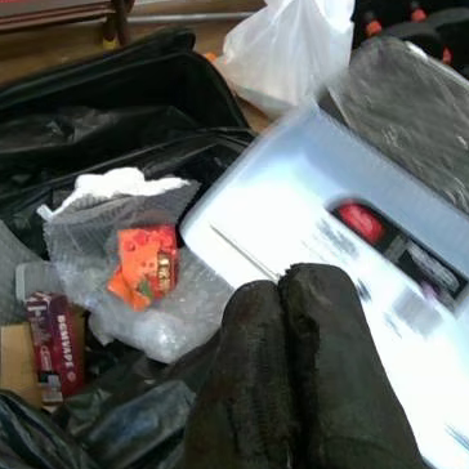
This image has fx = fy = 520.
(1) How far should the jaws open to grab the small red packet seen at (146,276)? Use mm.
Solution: Close to 73 mm.
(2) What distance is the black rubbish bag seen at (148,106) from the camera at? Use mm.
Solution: 648 mm from the camera.
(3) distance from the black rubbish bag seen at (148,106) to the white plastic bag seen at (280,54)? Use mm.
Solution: Best guess: 360 mm.
